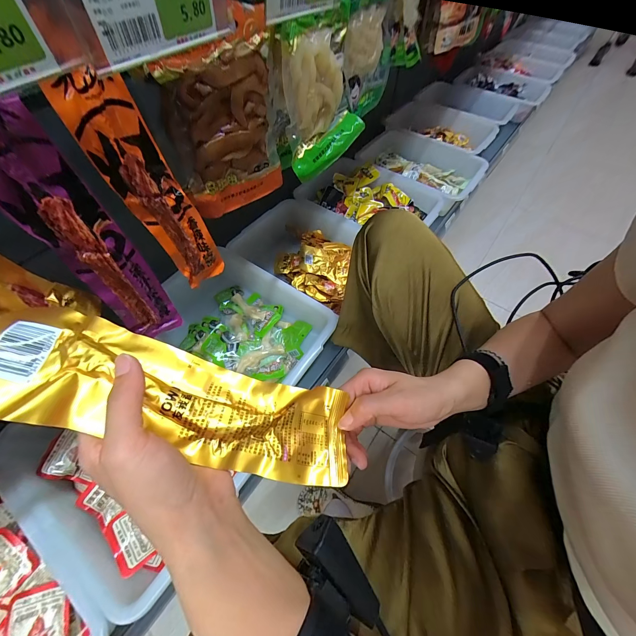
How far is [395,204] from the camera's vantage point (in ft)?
2.82

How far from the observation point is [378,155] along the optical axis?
3.371 feet

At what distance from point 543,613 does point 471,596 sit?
6.2 centimetres

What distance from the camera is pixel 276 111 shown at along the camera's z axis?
0.42 m

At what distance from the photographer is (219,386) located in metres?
0.22

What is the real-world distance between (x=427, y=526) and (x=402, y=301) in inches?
11.61

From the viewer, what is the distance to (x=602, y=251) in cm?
108.0

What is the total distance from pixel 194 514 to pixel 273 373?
44.7 cm

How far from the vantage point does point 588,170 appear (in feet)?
4.38

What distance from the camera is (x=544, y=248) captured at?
3.664 ft

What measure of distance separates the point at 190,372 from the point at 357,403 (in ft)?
0.45

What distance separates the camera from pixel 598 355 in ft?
0.76

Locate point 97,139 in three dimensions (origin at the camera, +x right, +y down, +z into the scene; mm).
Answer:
(-219, -178, 282)

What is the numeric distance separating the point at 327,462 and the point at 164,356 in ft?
0.50

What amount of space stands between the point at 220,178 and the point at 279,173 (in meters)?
0.11

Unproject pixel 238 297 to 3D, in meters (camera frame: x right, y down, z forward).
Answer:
(-0.199, -0.051, 0.711)

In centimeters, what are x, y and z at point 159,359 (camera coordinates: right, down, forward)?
(-11.6, 3.0, 20.6)

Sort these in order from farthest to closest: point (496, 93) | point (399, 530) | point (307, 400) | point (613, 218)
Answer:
point (496, 93)
point (613, 218)
point (399, 530)
point (307, 400)

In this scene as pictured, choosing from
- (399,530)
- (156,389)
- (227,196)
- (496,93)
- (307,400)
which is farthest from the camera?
(496,93)

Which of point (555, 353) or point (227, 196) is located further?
point (227, 196)

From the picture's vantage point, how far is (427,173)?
0.96m

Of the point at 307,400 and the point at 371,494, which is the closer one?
the point at 307,400
